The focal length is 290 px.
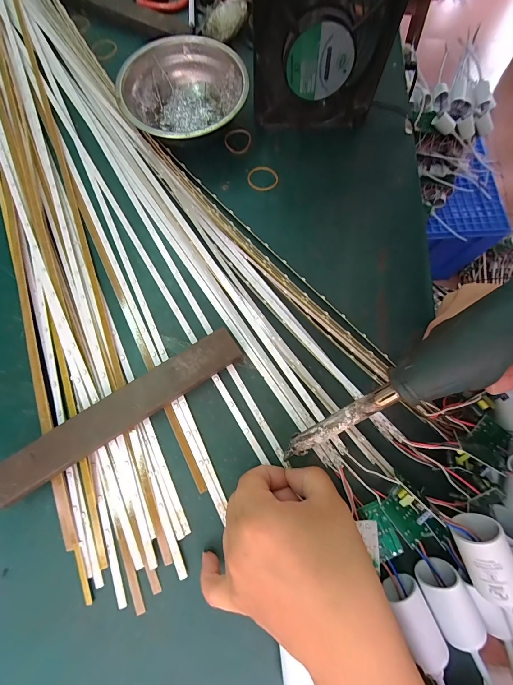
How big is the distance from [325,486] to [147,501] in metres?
0.138

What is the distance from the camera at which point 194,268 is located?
27.9cm

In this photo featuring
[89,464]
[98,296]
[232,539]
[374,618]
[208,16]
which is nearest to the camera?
[374,618]

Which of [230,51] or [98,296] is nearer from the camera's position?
[98,296]

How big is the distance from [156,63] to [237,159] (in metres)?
0.126

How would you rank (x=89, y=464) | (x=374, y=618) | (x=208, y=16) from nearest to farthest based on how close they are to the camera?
(x=374, y=618) < (x=89, y=464) < (x=208, y=16)

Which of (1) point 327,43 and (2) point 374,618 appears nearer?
(2) point 374,618

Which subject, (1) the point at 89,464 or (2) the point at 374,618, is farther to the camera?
(1) the point at 89,464

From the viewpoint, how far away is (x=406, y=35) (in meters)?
0.870

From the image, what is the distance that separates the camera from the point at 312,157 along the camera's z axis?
0.322 m

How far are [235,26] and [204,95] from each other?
96 mm

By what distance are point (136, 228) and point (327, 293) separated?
0.654 ft

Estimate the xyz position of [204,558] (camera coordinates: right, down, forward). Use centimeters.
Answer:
(-3.8, 16.0, 21.5)

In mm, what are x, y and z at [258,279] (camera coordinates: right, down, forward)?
(2, -59, 269)

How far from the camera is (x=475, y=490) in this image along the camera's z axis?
0.209 metres

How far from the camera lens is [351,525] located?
17.5cm

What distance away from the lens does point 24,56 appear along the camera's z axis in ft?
1.096

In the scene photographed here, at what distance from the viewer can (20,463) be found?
8.37 inches

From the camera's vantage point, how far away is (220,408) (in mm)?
250

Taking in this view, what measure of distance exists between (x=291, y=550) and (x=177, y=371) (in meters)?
0.146

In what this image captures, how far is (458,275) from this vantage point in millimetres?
1062

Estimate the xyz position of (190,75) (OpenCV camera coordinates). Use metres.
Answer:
(-0.073, -0.293, 0.320)

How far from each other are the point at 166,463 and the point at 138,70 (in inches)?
15.10
